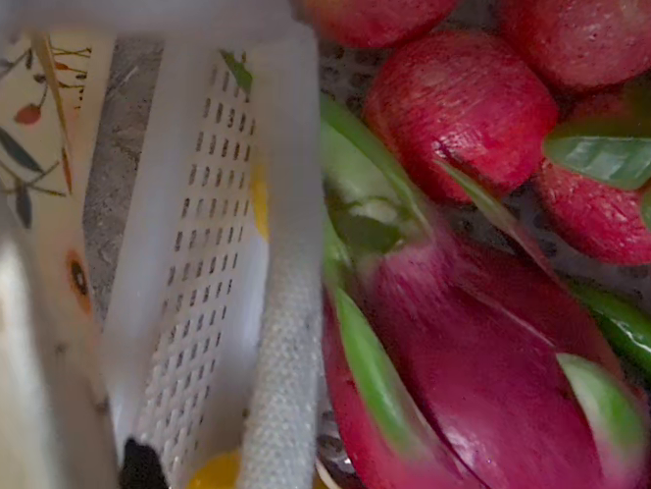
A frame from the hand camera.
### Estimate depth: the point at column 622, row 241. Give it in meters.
0.262 m

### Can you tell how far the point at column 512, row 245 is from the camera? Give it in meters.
0.259 m

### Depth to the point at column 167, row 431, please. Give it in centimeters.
24.8 cm

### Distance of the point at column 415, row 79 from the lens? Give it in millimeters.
244 mm

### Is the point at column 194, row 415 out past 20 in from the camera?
no

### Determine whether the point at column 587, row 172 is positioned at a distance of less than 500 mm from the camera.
yes

